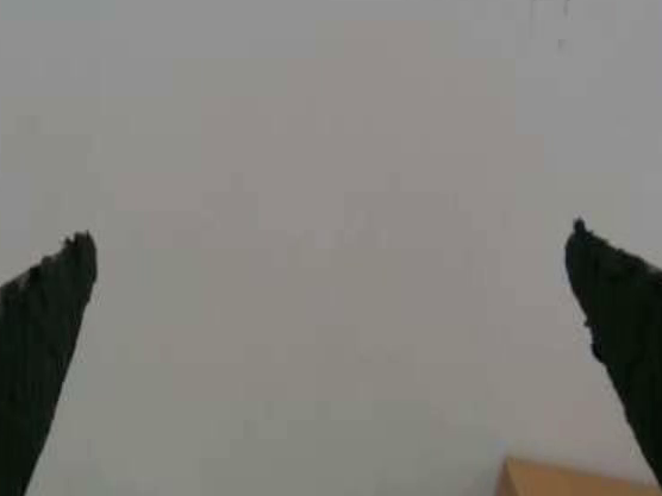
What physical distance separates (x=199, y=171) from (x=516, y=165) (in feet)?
0.800

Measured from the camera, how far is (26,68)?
0.456m

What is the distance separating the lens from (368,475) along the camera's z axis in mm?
497

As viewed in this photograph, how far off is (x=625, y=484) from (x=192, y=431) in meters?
0.355

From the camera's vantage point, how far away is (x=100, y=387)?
499 millimetres

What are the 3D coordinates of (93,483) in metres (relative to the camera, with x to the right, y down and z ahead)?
(-0.218, 0.162, 0.516)

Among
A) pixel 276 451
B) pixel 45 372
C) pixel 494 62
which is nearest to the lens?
pixel 45 372

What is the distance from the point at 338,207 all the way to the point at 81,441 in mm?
283

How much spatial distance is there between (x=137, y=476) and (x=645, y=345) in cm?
48.7

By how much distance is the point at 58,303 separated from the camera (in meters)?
0.103

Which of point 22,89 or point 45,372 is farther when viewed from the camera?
point 22,89

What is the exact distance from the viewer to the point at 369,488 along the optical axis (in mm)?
499

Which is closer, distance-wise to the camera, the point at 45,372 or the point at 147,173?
the point at 45,372

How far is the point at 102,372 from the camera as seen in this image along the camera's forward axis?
49.7 centimetres

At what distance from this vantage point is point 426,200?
455 millimetres

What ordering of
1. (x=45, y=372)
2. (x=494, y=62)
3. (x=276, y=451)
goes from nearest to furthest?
(x=45, y=372) → (x=494, y=62) → (x=276, y=451)

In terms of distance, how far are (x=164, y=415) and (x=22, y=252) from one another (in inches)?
6.41

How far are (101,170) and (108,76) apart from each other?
5.8 cm

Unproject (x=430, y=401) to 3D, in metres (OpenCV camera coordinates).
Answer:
(0.080, 0.094, 0.482)

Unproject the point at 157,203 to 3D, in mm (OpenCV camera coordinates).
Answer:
(-142, -27, 468)

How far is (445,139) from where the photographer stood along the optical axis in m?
0.446

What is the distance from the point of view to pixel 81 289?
11.4cm
